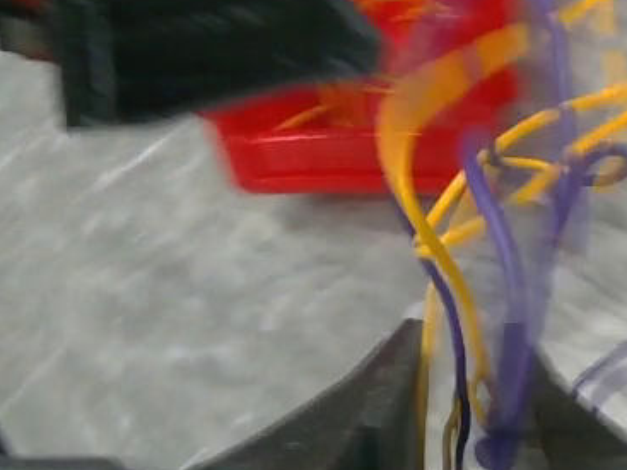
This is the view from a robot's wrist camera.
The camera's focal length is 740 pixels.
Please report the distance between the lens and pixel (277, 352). About 0.344 meters from the camera.
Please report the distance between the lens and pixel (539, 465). About 0.072 meters from the camera.
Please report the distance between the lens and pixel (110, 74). About 0.176 meters from the camera.
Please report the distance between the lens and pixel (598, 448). About 0.077 meters from the camera.
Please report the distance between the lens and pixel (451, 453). About 0.286 meters from the camera.
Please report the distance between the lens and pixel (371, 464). About 0.078 meters from the camera.
